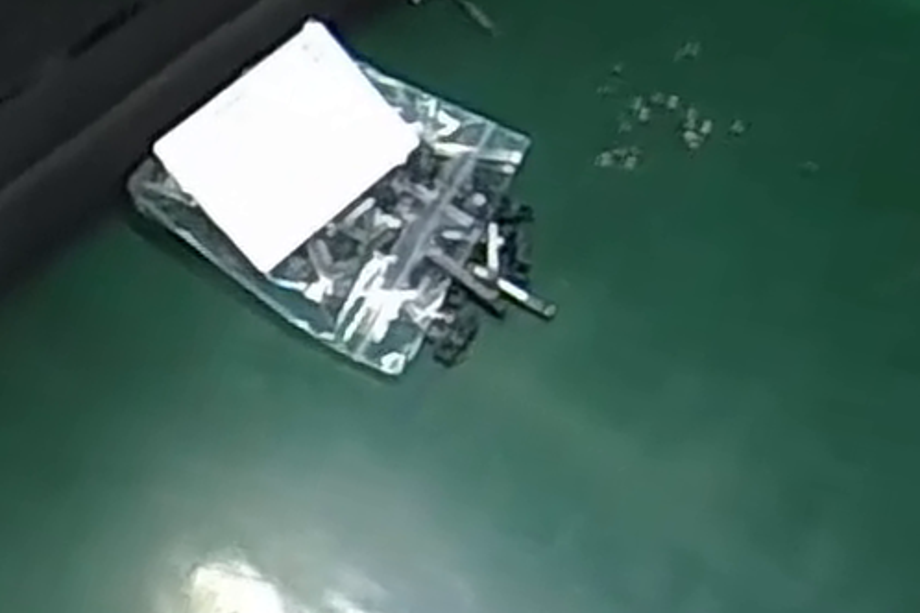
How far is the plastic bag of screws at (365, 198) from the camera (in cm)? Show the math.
Edge pixels: (192, 112), (554, 317)
True span ~ 12.8 cm
Apparent span = sqrt((554 - 192)**2 + (317 - 112)**2) = 416 px
Focal length ~ 1450 px
Depth = focal length * true span / apparent span = 1450 * 12.8 / 416 = 44.6 cm
